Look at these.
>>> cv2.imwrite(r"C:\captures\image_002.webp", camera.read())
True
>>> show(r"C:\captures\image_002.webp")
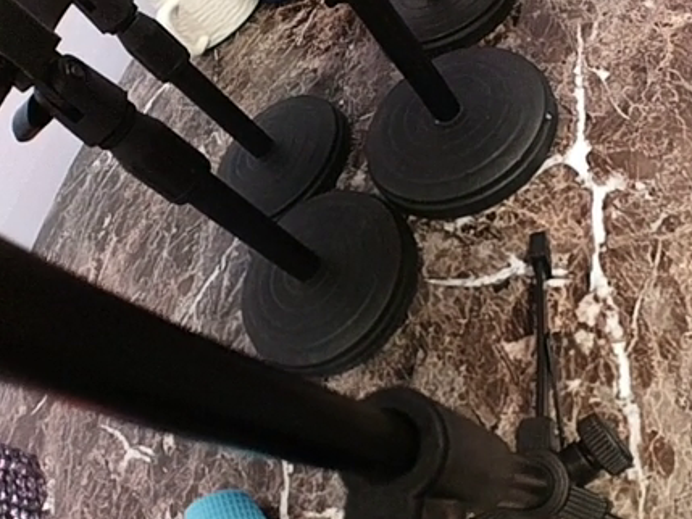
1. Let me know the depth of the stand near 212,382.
Approx. 47 mm.
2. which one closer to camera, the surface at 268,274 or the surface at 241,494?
The surface at 241,494.
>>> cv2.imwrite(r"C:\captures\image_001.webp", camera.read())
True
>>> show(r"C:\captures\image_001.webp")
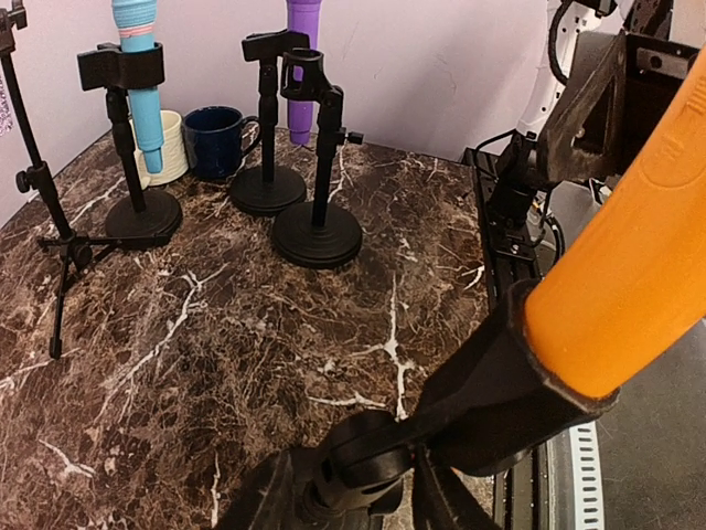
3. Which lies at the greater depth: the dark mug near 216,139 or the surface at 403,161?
The surface at 403,161.
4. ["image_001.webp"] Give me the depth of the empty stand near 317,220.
Approx. 453 mm.
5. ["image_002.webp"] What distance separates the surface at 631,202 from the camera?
Approx. 232 mm.
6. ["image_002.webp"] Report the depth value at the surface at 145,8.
Approx. 727 mm.
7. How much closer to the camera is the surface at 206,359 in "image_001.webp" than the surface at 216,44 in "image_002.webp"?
197 mm.
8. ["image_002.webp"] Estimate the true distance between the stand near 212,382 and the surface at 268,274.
Approx. 265 mm.
